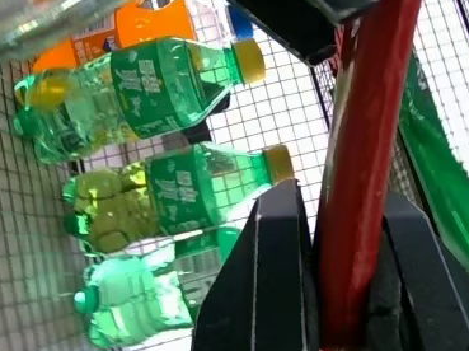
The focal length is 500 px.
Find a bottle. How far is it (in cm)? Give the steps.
Pixel: (156, 87)
Edges: (14, 127), (262, 57)
Span in pixels = sqrt((262 - 14)^2 + (127 - 57)^2) = 258 px
Actual span: about 16.3 cm
Distance from the camera = focal length * actual span / span in pixels = 500 * 16.3 / 258 = 31.6 cm
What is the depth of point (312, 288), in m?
0.07
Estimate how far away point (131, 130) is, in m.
0.31
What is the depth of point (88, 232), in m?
0.34
